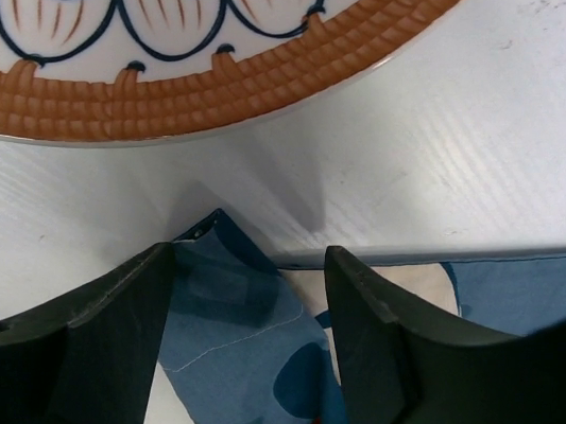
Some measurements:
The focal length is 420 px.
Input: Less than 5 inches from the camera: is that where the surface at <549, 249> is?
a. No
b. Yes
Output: a. No
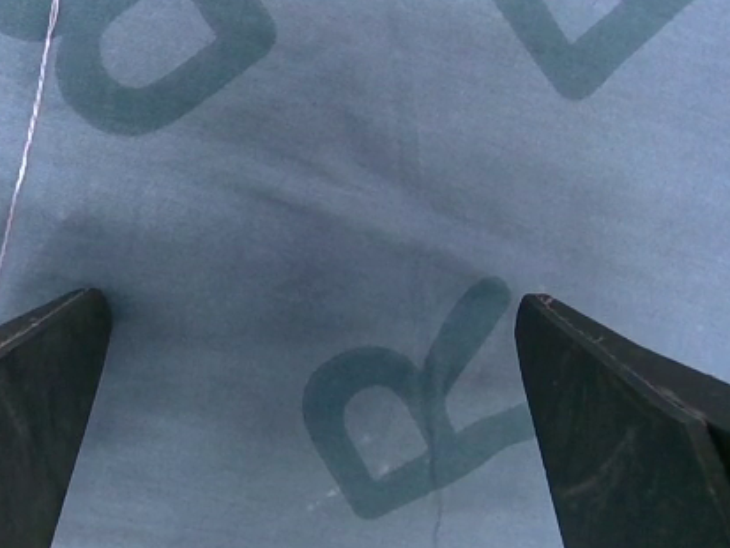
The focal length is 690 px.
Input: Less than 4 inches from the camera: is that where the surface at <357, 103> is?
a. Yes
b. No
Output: b. No
